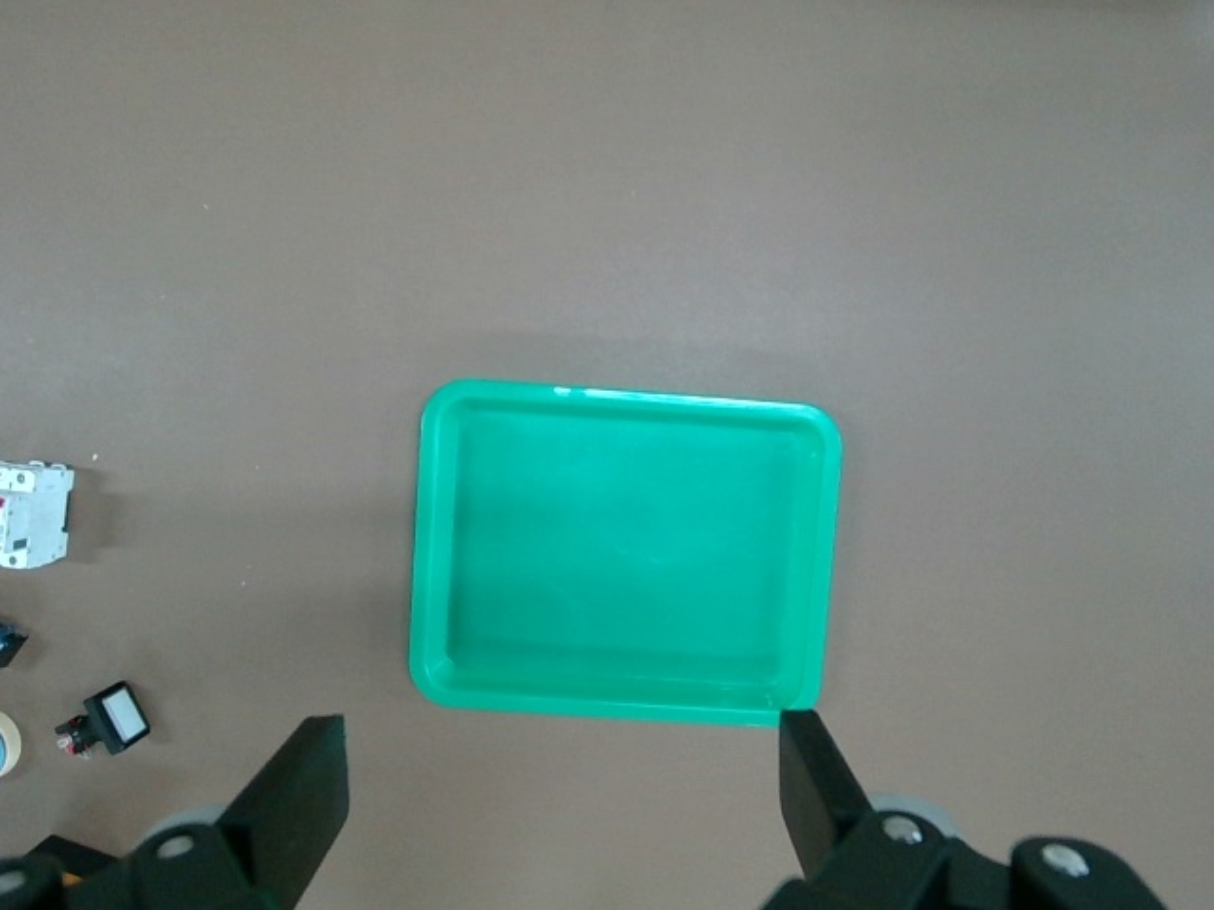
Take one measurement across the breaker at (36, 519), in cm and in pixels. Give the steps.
True size ≈ 8.3 cm
Opposite edges: (36, 461), (36, 567)
Size in the image = 567 - 461 = 106 px
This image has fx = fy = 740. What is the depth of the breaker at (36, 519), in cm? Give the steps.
Depth = focal length * true size / size in the image = 740 * 8.3 / 106 = 57.9 cm
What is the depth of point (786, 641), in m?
0.61
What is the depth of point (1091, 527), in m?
0.61
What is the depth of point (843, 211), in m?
0.59
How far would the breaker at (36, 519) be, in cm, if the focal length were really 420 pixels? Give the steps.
Depth = focal length * true size / size in the image = 420 * 8.3 / 106 = 32.9 cm
